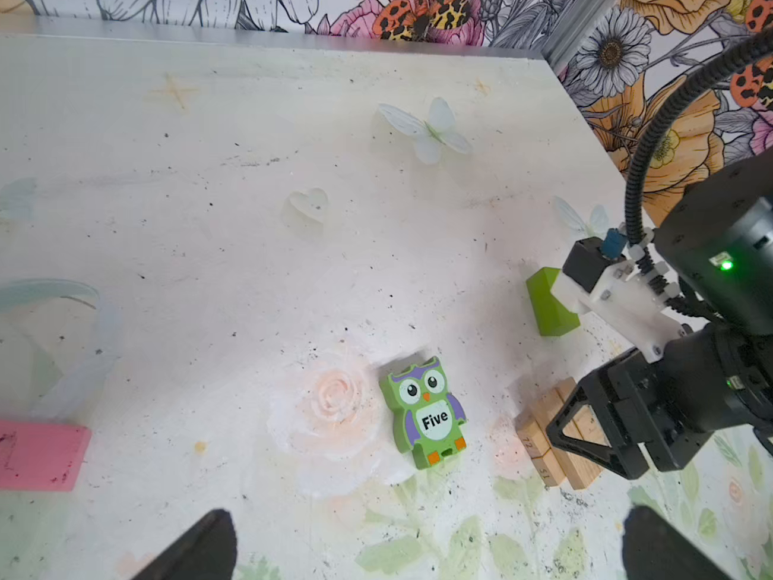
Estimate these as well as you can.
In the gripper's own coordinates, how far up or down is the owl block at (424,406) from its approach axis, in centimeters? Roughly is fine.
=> down 11
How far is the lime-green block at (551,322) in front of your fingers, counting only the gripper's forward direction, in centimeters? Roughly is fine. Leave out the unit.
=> 29
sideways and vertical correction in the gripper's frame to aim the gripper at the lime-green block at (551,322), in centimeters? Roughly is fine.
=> right 12; down 11
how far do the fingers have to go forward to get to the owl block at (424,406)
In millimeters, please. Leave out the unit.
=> 176
